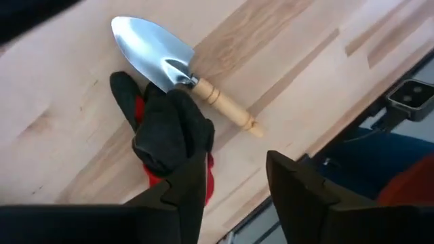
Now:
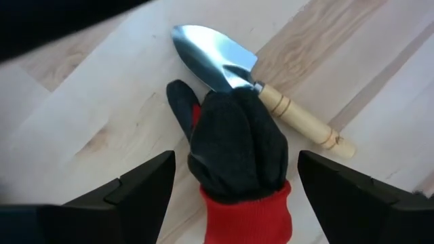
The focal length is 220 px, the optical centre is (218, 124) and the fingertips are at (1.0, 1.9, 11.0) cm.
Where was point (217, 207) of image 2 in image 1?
[155, 179]
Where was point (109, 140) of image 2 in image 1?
[53, 124]
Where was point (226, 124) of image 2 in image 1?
[165, 122]
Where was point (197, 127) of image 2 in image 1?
[142, 126]
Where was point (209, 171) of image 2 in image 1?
[151, 156]
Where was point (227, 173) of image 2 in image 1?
[164, 158]
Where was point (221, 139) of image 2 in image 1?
[160, 134]
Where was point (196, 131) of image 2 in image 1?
[141, 129]
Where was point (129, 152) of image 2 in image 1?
[74, 134]
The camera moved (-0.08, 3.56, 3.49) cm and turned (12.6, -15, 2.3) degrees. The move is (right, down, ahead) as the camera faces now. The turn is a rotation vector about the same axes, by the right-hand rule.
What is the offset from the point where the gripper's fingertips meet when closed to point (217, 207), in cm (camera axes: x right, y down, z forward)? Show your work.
Match in image 1: (155, 179)
Lens distortion: small
Without the rotation = (155, 179) rotated by (-12.6, 15, -2.3) degrees = (215, 233)
Shift in y = 233 - 207 = 26 px
Pixels from centre = 233 - 124 = 109 px
Depth = (focal length × move down - pixels from centre × move ahead) / shift = (220 × 3.56 - 109 × 3.49) / 26 = (783.2 - 380.41) / 26 = 402.79 / 26 = 15.5 cm
Right of the camera = (x - centre x) × depth / focal length = (217 - 218) × 15.5 / 220 = -0.1 cm
Down from the camera = (y - centre y) × depth / focal length = (207 - 124) × 15.5 / 220 = 5.8 cm
Offset = (right, down, depth) - fingertips = (-0.1, 5.8, 15.5) - (1.0, 1.9, 11.0) = (-1.1, 3.9, 4.5) cm
Between the fingers? no
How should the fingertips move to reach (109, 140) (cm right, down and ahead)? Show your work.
Match in image 1: (53, 124)
Lens distortion: small
Without the rotation = (53, 124) rotated by (-12.6, 15, -2.3) degrees = (128, 175)
Shift in y = 175 - 140 = 35 px
Pixels from centre = 175 - 124 = 51 px
Depth = (focal length × move down - pixels from centre × move ahead) / shift = (220 × 3.56 - 51 × 3.49) / 35 = (783.2 - 177.99) / 35 = 605.21 / 35 = 17.3 cm
Right of the camera = (x - centre x) × depth / focal length = (109 - 218) × 17.3 / 220 = -8.6 cm
Down from the camera = (y - centre y) × depth / focal length = (140 - 124) × 17.3 / 220 = 1.3 cm
Offset = (right, down, depth) - fingertips = (-8.6, 1.3, 17.3) - (1.0, 1.9, 11.0) = (-9.6, -0.6, 6.3) cm
Between the fingers? no
